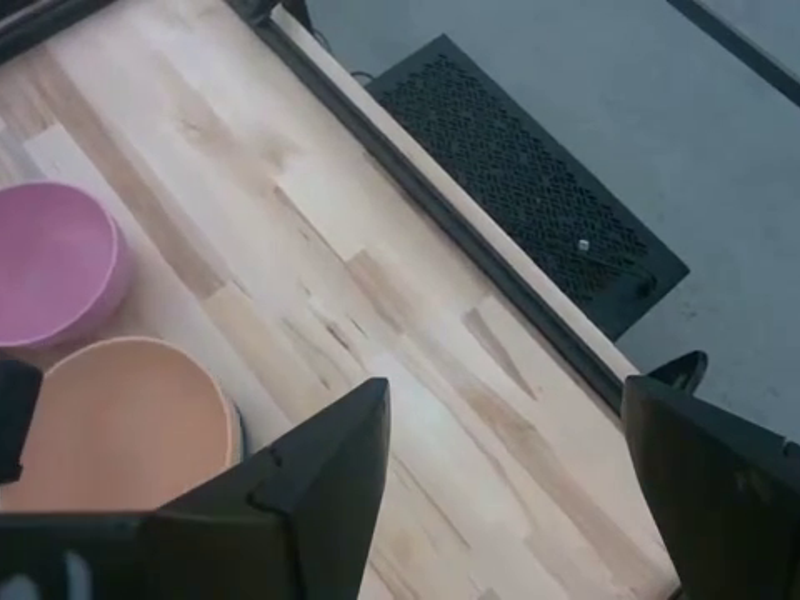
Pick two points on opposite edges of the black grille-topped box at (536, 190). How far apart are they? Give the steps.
Real size: about 59.1 cm
Opposite edges: (406, 60), (651, 305)
Size in pixels = sqrt((651 - 406)^2 + (305 - 60)^2) = 346 px
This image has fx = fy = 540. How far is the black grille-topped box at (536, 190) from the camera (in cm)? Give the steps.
Distance from the camera = focal length * real size / size in pixels = 540 * 59.1 / 346 = 92.2 cm
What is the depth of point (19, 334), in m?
0.470
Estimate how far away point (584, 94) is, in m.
1.678
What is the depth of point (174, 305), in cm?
51.5
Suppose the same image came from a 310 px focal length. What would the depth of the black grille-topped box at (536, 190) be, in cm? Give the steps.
Distance from the camera = focal length * real size / size in pixels = 310 * 59.1 / 346 = 53.0 cm
